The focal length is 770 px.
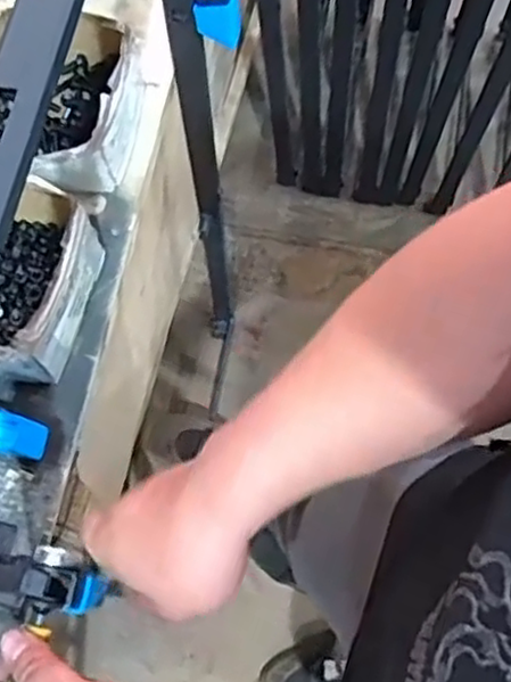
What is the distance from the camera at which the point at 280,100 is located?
1441 millimetres

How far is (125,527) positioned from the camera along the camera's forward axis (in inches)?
18.05

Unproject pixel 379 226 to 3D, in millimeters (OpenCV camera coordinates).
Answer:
(246, -237, 1574)

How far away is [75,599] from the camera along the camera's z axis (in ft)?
1.531

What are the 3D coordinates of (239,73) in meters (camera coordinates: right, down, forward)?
(-0.036, -0.560, 1.568)

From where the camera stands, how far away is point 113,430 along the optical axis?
3.409ft

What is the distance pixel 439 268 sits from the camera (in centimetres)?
37.6

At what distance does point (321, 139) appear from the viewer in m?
1.508

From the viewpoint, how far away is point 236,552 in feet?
1.373

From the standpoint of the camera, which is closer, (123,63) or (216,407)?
(123,63)

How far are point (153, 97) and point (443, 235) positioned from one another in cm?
44.1

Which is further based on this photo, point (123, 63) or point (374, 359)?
point (123, 63)

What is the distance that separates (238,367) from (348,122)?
21.58 inches

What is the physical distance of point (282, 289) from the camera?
1540 millimetres

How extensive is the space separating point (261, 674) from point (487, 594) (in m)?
1.068

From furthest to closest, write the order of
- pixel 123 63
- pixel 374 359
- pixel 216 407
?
pixel 216 407
pixel 123 63
pixel 374 359

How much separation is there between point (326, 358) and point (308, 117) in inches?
46.08

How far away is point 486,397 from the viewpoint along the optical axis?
377 millimetres

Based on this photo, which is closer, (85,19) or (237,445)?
(237,445)

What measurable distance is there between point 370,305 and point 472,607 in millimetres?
141

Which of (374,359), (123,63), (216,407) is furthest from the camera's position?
(216,407)

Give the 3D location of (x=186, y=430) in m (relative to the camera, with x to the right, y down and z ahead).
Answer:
(-0.116, 0.142, 1.250)

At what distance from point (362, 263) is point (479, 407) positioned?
1.158 m
